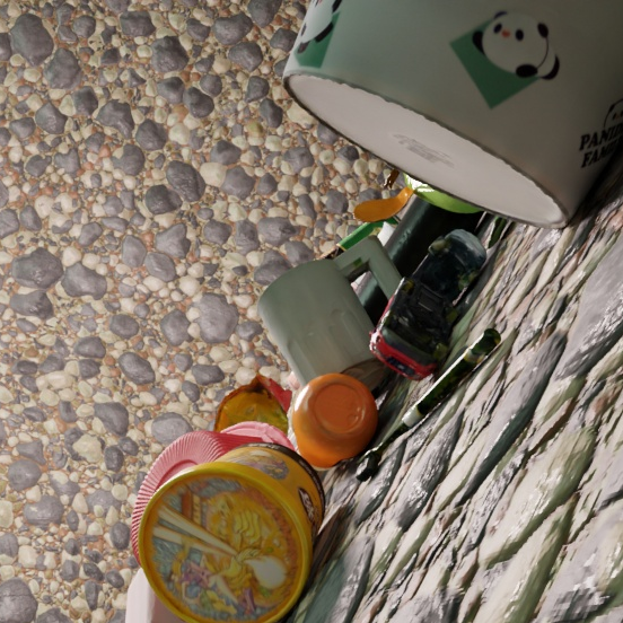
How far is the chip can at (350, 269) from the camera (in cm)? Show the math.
Opposite edges: (294, 373), (398, 270)
Real size across the line of sight ≈ 16.6 cm
Apparent size = √((398 - 294)² + (373 - 270)²) = 146 px
Focal length ≈ 1040 px
Depth = focal length · real size / apparent size = 1040 · 16.6 / 146 = 118.2 cm
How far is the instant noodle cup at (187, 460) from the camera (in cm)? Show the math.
Opposite edges: (129, 543), (281, 431)
Real size across the line of sight ≈ 16.7 cm
Apparent size = √((281 - 129)² + (543 - 431)²) = 189 px
Depth = focal length · real size / apparent size = 1040 · 16.7 / 189 = 91.9 cm
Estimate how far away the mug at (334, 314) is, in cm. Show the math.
Opposite edges: (373, 235), (373, 389)
Real size across the line of sight ≈ 13.1 cm
Apparent size = 389 - 235 = 154 px
Depth = focal length · real size / apparent size = 1040 · 13.1 / 154 = 88.5 cm
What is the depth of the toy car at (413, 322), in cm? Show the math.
Opposite edges: (437, 292), (396, 372)
Real size across the line of sight ≈ 6.5 cm
Apparent size = √((437 - 396)² + (372 - 292)²) = 90 px
Depth = focal length · real size / apparent size = 1040 · 6.5 / 90 = 75.1 cm
